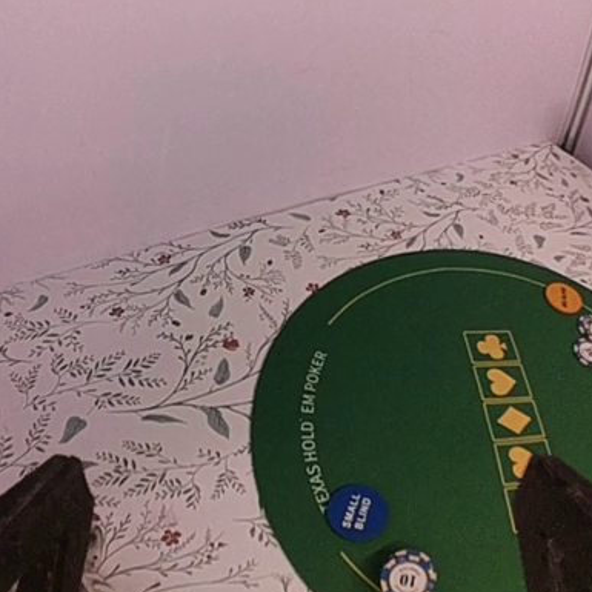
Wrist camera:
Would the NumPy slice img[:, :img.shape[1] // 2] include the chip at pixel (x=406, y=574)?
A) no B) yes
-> A) no
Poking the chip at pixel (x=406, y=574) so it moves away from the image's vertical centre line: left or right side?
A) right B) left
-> B) left
